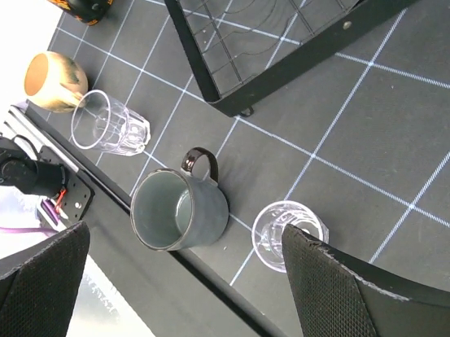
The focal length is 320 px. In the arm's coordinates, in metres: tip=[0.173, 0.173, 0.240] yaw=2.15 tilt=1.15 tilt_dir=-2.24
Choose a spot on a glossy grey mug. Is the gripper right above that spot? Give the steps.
Glossy grey mug: at (179, 208)
Where the gripper would land: (314, 237)
Gap right in the picture ≈ -0.176 m
Gap up in the picture ≈ 0.040 m
Picture right, in the arm's axes = (cos(yaw), sin(yaw)) = (cos(2.15), sin(2.15)) = (-0.547, 0.837)
Picture up, in the arm's axes = (-sin(yaw), cos(yaw)) = (-0.837, -0.547)
Move = gap right × picture right + gap up × picture up = -0.176 × (-0.547, 0.837) + 0.040 × (-0.837, -0.547) = (0.063, -0.169) m
Target = tip + move = (0.173, 0.173) + (0.063, -0.169) = (0.236, 0.004) m
Distance to move = √(0.063² + (-0.169)²) = 0.180 m
Lined up (within 0.02 m)? 0.180 ≥ 0.02, so no
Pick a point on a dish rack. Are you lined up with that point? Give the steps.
Dish rack: at (250, 42)
Where the gripper would land: (314, 237)
Gap right in the picture ≈ -0.064 m
Gap up in the picture ≈ 0.247 m
Picture right, in the arm's axes = (cos(yaw), sin(yaw)) = (cos(2.15), sin(2.15)) = (-0.547, 0.837)
Picture up, in the arm's axes = (-sin(yaw), cos(yaw)) = (-0.837, -0.547)
Move = gap right × picture right + gap up × picture up = -0.064 × (-0.547, 0.837) + 0.247 × (-0.837, -0.547) = (-0.172, -0.189) m
Target = tip + move = (0.173, 0.173) + (-0.172, -0.189) = (0.001, -0.016) m
Distance to move = √((-0.172)² + (-0.189)²) = 0.256 m
Lined up (within 0.02 m)? 0.256 ≥ 0.02, so no
